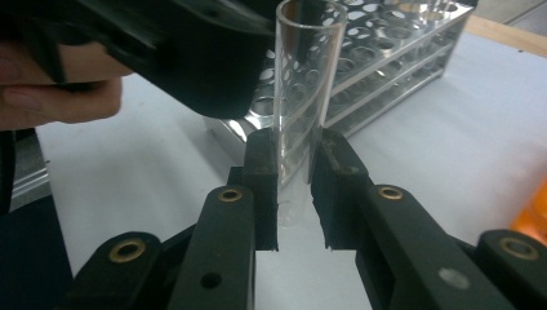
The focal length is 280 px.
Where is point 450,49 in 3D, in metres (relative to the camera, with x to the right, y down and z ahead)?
(0.179, -0.106, 0.281)

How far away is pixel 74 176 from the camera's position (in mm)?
253

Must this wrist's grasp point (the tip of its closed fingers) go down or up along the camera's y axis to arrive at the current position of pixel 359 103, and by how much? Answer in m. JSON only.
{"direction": "up", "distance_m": 0.048}

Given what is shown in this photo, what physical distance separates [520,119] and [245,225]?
312mm

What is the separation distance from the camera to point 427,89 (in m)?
0.29

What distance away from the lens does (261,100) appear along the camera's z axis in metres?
0.19

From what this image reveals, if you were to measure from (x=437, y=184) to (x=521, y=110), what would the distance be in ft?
0.44

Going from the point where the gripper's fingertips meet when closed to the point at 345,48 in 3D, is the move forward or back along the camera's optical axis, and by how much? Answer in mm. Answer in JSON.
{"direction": "forward", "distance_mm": 111}

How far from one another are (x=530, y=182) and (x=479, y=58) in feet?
0.58

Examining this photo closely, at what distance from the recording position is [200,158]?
0.26 m

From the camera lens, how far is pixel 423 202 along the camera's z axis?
8.30 inches

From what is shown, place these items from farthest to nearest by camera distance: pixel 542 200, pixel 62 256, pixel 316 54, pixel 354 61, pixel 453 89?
pixel 453 89 → pixel 62 256 → pixel 354 61 → pixel 542 200 → pixel 316 54

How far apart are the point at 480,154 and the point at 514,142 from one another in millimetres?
35

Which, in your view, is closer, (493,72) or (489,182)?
(489,182)

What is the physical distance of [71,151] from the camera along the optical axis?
0.28m

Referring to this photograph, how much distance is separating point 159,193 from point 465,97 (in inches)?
12.13

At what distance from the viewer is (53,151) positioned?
0.907 feet

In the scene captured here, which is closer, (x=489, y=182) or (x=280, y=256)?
(x=280, y=256)

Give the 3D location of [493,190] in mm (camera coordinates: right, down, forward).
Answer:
(169, 27, 214)

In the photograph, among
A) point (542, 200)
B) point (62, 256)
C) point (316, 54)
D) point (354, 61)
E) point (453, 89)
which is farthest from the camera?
point (453, 89)

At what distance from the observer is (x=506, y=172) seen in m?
0.22

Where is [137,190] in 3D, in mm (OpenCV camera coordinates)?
(-116, 30, 238)

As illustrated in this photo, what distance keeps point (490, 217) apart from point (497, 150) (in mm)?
72

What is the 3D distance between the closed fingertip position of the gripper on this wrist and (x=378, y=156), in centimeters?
15.4

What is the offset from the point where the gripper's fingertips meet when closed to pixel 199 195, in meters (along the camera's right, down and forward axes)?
(-0.069, 0.027, 0.118)

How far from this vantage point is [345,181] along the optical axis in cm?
7.5

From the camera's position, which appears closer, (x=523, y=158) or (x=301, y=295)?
(x=301, y=295)
